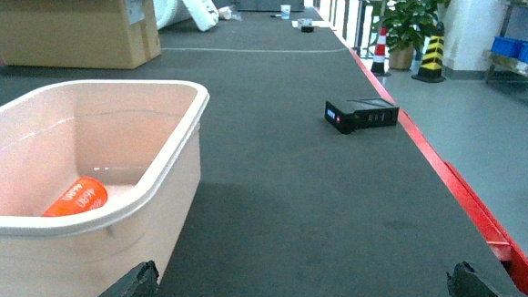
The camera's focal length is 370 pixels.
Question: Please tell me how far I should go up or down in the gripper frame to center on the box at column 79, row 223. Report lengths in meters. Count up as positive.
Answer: -0.066

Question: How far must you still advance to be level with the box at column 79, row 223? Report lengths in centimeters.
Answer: 11.4

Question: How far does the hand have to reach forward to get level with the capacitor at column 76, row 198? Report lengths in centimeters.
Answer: 32.0

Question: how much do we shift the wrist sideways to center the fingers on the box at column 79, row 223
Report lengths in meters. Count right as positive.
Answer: -0.132

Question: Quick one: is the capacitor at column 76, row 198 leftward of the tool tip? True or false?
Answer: true

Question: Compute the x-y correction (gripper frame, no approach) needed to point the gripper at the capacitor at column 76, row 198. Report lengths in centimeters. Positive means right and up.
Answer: [-26.2, -17.3]

